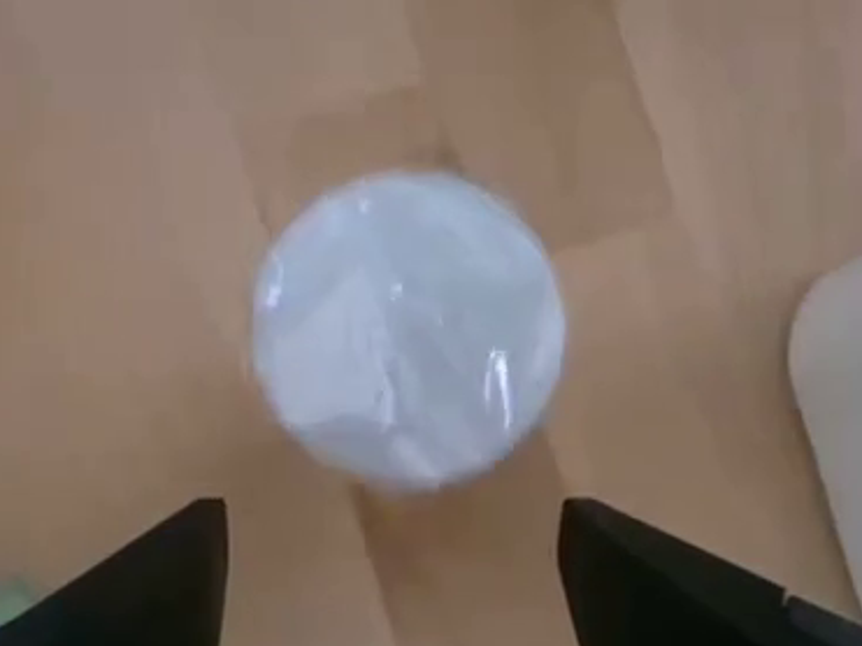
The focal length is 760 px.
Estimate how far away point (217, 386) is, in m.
0.17
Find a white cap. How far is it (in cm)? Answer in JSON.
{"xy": [407, 293], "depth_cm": 10.7}
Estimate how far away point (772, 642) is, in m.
0.07
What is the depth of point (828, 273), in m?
0.17
